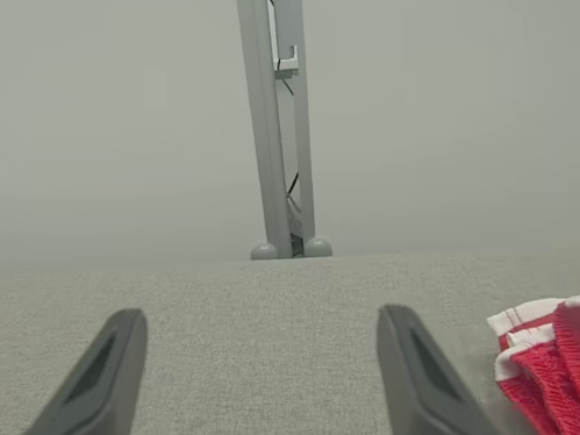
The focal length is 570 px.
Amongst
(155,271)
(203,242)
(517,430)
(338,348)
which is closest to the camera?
(517,430)

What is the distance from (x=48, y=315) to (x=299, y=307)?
0.671 feet

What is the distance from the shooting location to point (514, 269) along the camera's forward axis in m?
0.472

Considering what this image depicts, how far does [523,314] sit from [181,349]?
0.731 ft

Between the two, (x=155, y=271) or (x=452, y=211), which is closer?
(x=155, y=271)

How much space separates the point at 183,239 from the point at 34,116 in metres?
0.256

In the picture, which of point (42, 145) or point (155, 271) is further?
point (42, 145)

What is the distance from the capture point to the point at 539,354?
0.971 feet

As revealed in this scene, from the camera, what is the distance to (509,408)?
32.3 cm

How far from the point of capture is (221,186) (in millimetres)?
792

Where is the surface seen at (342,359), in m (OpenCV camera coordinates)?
(0.033, 0.093, 0.372)

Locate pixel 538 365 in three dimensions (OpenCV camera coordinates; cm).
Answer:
(12.3, 7.4, 28.8)

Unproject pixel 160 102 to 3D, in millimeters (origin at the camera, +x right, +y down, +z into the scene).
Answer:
(-170, -148, 748)

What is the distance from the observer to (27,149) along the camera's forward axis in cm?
77.0

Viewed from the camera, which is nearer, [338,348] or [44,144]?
[338,348]

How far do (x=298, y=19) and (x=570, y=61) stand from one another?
32.8cm

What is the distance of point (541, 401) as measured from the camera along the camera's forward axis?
0.283 m

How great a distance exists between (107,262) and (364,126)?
1.366 ft

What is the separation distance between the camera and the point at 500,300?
16.83 inches

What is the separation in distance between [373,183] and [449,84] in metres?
0.153

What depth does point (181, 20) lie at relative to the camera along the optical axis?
2.338 feet

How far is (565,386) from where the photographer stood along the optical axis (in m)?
0.286

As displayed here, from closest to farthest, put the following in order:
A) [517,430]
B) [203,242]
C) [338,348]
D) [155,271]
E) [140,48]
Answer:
[517,430] < [338,348] < [155,271] < [140,48] < [203,242]
